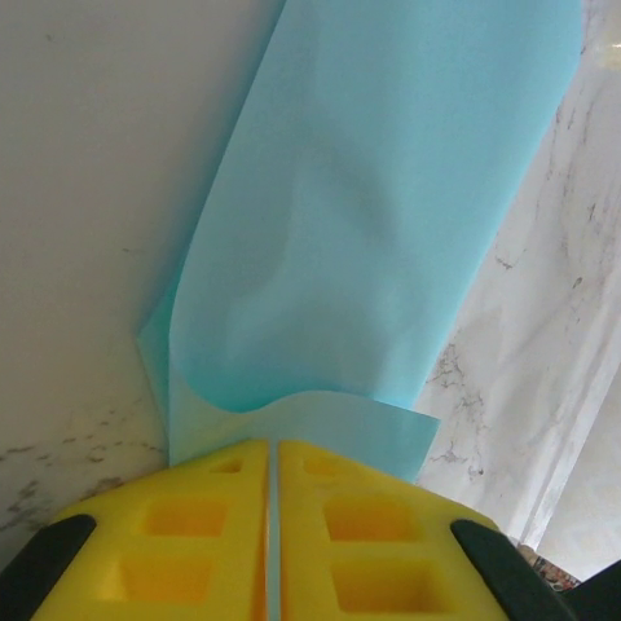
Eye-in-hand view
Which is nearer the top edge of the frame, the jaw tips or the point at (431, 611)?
the jaw tips

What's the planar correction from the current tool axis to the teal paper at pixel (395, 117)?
2.0 cm right, then 5.9 cm up

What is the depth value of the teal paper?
8.6 cm

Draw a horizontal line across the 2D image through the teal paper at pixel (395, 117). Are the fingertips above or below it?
below

